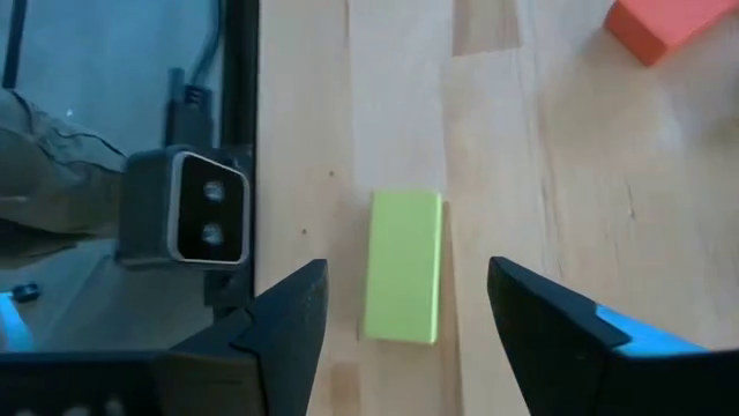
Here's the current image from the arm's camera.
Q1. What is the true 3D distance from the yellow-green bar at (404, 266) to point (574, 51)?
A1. 12.2 cm.

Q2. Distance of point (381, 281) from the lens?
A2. 15.1 cm.

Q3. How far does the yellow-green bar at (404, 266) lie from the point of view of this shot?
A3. 15.0 cm.

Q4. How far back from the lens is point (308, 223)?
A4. 17.9 cm.

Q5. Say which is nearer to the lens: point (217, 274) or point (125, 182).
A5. Point (125, 182).

